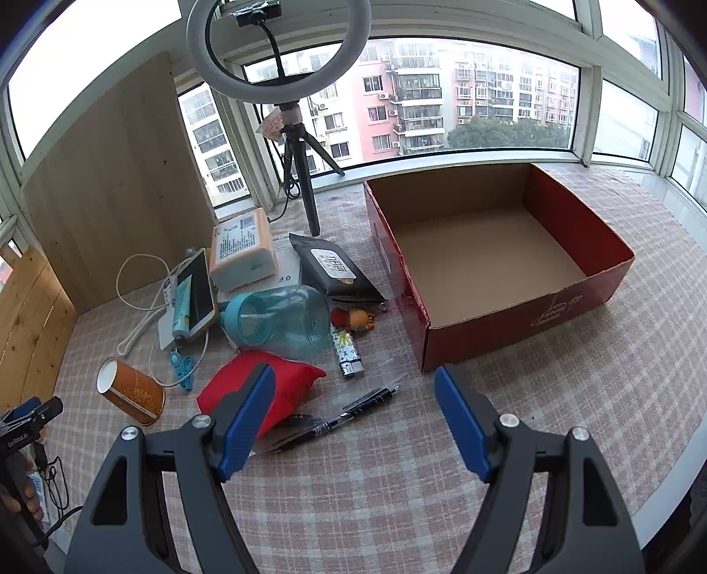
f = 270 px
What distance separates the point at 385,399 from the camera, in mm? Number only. 242
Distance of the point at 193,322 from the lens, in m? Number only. 0.311
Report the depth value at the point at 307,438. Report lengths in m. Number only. 0.224
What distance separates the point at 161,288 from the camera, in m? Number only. 0.384
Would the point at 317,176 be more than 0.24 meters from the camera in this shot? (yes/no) yes
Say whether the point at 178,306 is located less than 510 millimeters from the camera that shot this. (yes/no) yes
